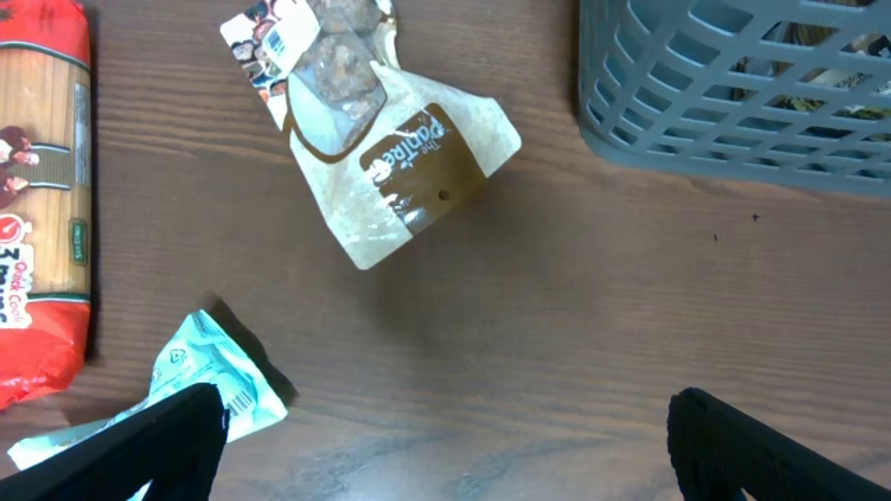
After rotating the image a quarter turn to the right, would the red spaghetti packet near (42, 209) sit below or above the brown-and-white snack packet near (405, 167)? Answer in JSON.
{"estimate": "above"}
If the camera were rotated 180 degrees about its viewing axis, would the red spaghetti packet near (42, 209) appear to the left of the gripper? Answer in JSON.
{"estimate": "no"}
